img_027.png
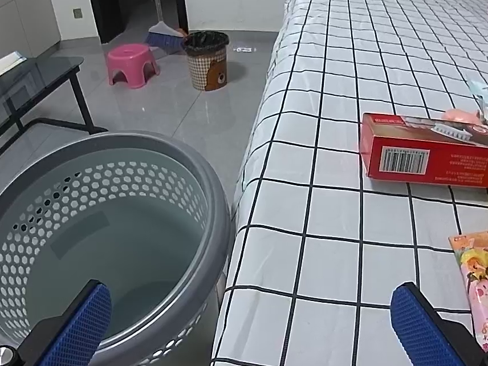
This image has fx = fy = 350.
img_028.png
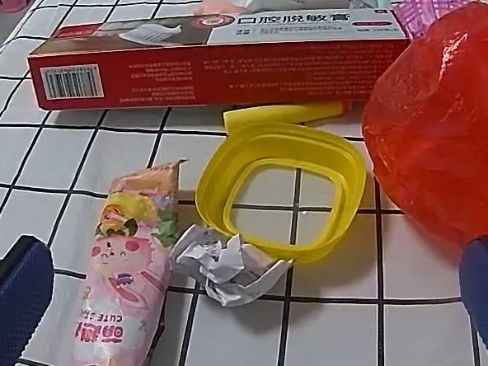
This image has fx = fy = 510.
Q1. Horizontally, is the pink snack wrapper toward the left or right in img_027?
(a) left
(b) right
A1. (b) right

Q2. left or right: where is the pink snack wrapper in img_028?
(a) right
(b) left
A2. (b) left

